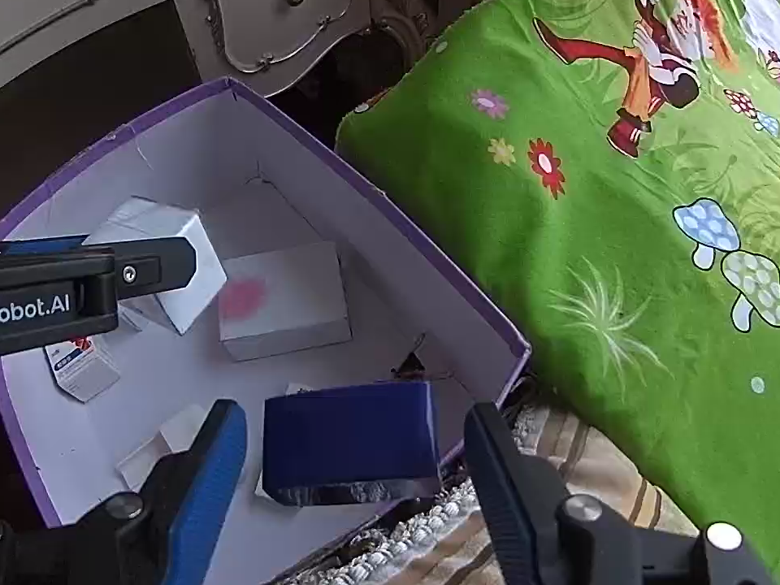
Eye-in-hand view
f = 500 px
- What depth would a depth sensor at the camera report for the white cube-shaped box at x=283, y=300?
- 33.7 centimetres
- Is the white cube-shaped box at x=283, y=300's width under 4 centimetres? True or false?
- false
